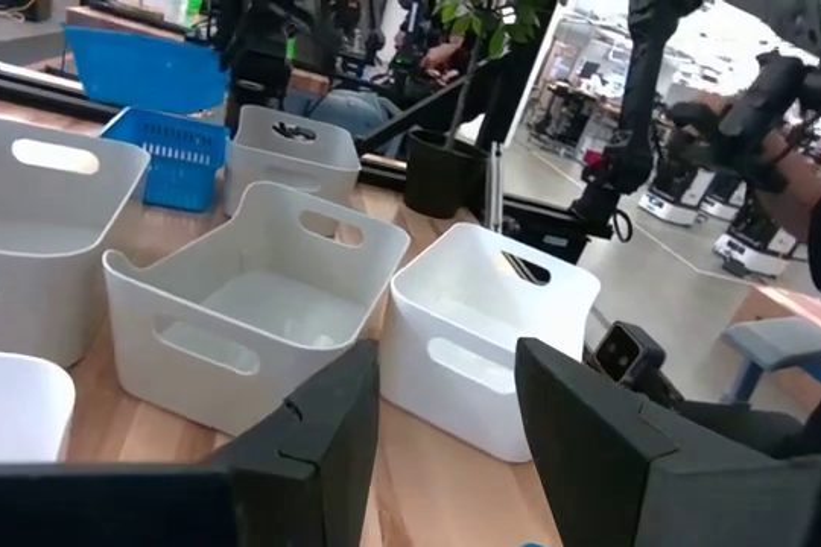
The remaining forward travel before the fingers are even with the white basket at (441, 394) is 7.0 inches.
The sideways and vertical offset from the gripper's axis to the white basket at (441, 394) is 0.4 inches right and 4.9 inches down.
